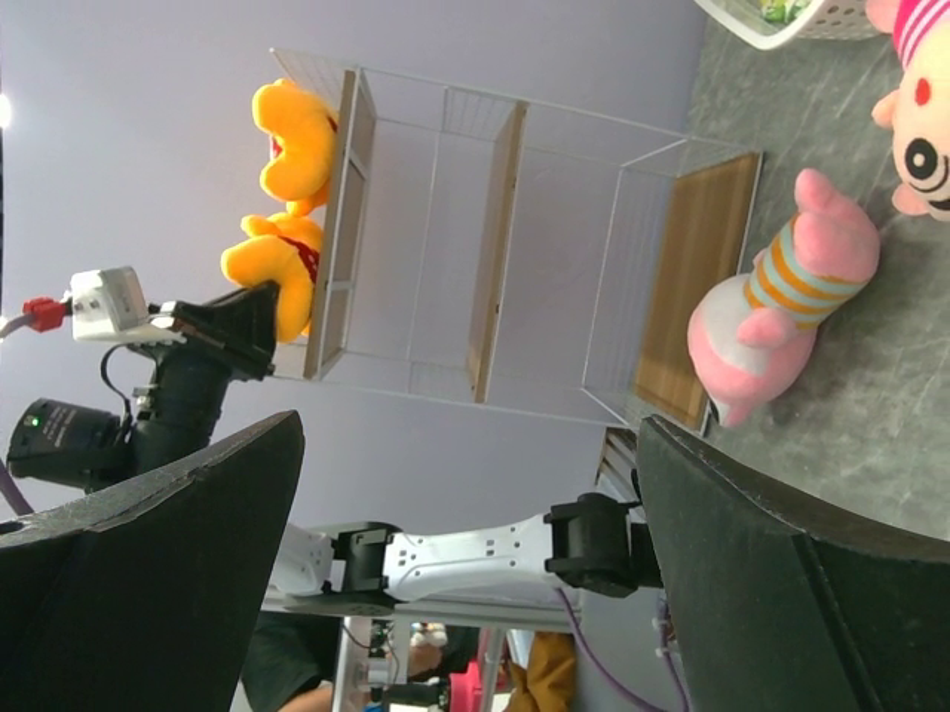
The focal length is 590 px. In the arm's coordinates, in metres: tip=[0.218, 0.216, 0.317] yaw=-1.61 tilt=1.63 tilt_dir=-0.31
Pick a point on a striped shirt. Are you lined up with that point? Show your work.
Striped shirt: pixel (780, 282)
Spot straight below the gripper: right of the picture
Offset right in the picture ~ -0.048 m
Offset up in the picture ~ 0.258 m
Picture right, in the arm's axes = (cos(yaw), sin(yaw)) = (cos(-1.61), sin(-1.61)) = (-0.039, -0.999)
Picture up, in the arm's axes = (-sin(yaw), cos(yaw)) = (0.999, -0.039)
Move = offset right * picture right + offset up * picture up = -0.048 * (-0.039, -0.999) + 0.258 * (0.999, -0.039) = (0.260, 0.038) m
Goal = tip + move = (0.218, 0.216) + (0.260, 0.038) = (0.478, 0.254) m
Distance to move = sqrt(0.260**2 + 0.038**2) = 0.263 m
Lined up (within 0.02 m)? 0.263 >= 0.02, so no
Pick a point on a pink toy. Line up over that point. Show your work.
Pink toy: pixel (750, 337)
Spot straight below the gripper: right of the picture
Offset right in the picture ~ -0.091 m
Offset up in the picture ~ 0.250 m
Picture right, in the arm's axes = (cos(yaw), sin(yaw)) = (cos(-1.61), sin(-1.61)) = (-0.039, -0.999)
Picture up, in the arm's axes = (-sin(yaw), cos(yaw)) = (0.999, -0.039)
Move = offset right * picture right + offset up * picture up = -0.091 * (-0.039, -0.999) + 0.250 * (0.999, -0.039) = (0.253, 0.081) m
Goal = tip + move = (0.218, 0.216) + (0.253, 0.081) = (0.471, 0.297) m
Distance to move = sqrt(0.253**2 + 0.081**2) = 0.266 m
Lined up to begin with (within 0.02 m)? 0.266 >= 0.02, so no
